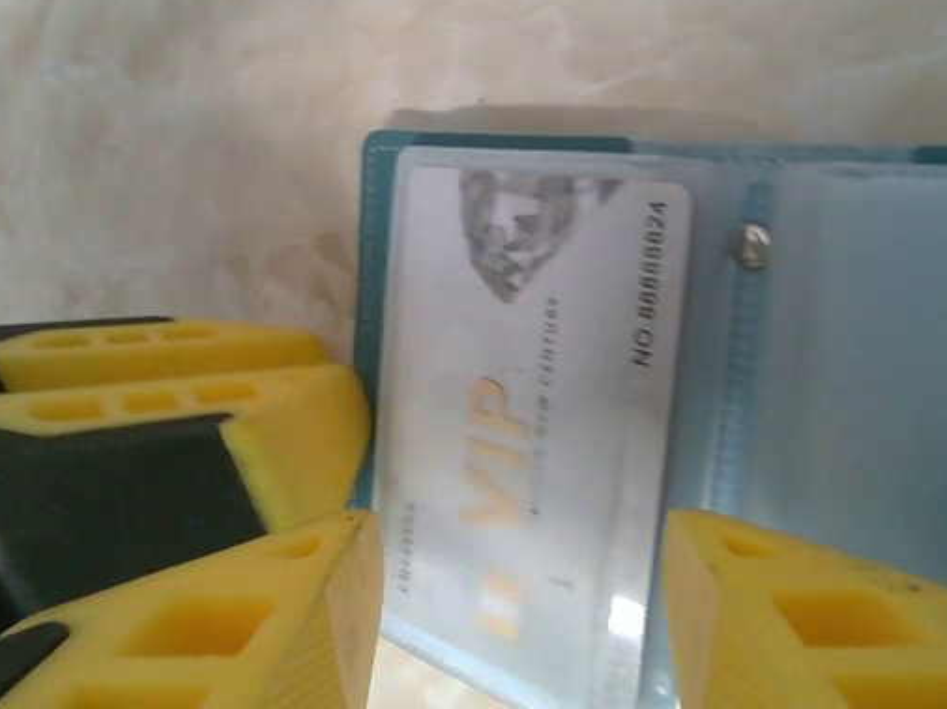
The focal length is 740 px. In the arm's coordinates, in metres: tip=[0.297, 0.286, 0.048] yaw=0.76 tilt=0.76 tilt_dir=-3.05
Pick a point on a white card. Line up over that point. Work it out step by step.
White card: at (519, 410)
Going straight down, the gripper lands at: (618, 496)
Offset right in the image: about -0.019 m
Offset up in the image: about 0.012 m
Image right, in the arm's axes = (cos(yaw), sin(yaw)) = (cos(0.76), sin(0.76)) = (0.725, 0.689)
Image up, in the arm's axes = (-sin(yaw), cos(yaw)) = (-0.689, 0.725)
Move = offset right * image right + offset up * image up = -0.019 * (0.725, 0.689) + 0.012 * (-0.689, 0.725) = (-0.022, -0.004) m
Target = tip + move = (0.297, 0.286) + (-0.022, -0.004) = (0.275, 0.282) m
Distance to move = sqrt((-0.022)^2 + (-0.004)^2) = 0.022 m
Lined up to begin with (within 0.02 m)? 0.022 >= 0.02, so no
